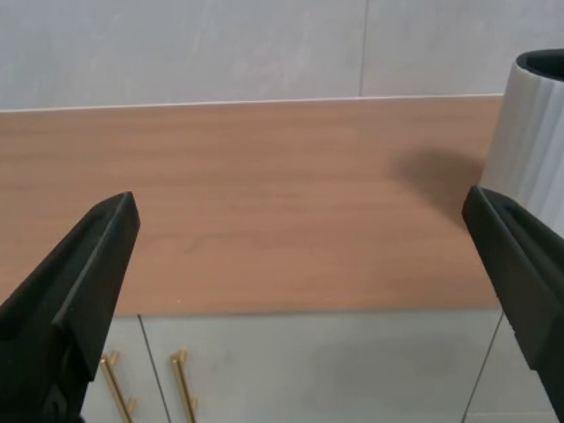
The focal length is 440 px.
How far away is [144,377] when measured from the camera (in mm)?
507

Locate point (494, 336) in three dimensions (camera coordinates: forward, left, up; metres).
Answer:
(0.482, -0.236, -0.138)

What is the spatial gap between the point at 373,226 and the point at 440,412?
0.278m

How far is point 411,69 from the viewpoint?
89.9 cm

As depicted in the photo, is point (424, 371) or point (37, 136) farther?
point (37, 136)

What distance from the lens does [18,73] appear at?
86.0 cm

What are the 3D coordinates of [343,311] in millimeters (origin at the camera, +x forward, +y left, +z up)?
(445, -63, -102)

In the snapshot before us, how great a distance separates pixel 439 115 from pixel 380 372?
0.528 meters

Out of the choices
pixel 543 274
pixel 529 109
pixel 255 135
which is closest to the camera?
pixel 543 274

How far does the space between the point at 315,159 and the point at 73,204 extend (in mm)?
354

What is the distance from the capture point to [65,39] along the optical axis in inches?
32.72

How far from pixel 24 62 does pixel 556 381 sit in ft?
3.296

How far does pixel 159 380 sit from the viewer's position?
0.513 m

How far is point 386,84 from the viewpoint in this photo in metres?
0.914

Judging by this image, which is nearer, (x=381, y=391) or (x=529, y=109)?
(x=529, y=109)

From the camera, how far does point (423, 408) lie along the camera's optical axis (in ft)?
1.869

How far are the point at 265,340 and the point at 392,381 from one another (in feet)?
0.583

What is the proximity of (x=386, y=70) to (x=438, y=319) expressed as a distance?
59.6 cm

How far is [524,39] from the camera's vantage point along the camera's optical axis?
87.8cm

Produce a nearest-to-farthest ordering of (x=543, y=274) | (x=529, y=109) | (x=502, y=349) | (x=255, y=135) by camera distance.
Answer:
(x=543, y=274)
(x=529, y=109)
(x=502, y=349)
(x=255, y=135)

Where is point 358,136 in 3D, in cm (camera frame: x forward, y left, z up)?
(75.4, -13.1, 12.8)

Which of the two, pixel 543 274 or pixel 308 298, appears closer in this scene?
pixel 543 274

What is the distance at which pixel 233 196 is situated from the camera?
59.0 centimetres
